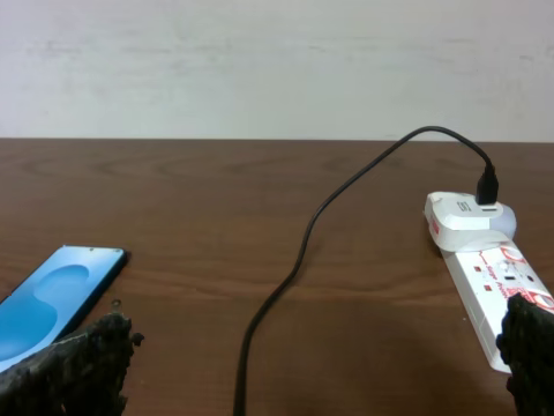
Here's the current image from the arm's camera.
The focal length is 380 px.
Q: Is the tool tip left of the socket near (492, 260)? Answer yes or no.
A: yes
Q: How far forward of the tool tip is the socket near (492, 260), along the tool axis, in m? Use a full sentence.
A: In the gripper's forward direction, the gap from the tips to the socket near (492, 260) measures 0.199 m.
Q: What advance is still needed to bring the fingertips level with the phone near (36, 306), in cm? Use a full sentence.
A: Moving straight along its axis, the tool tip reaches the level of the phone near (36, 306) after 16.7 cm.
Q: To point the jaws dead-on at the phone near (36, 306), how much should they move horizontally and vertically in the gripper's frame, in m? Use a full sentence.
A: The gripper should go 0.218 m to the left and 0.128 m down.
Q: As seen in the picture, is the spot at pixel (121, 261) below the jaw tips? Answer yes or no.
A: No.
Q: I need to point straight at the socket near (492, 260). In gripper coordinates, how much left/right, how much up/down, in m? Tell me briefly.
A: It's 0.159 m to the right and 0.102 m down.
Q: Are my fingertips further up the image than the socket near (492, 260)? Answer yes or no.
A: No.
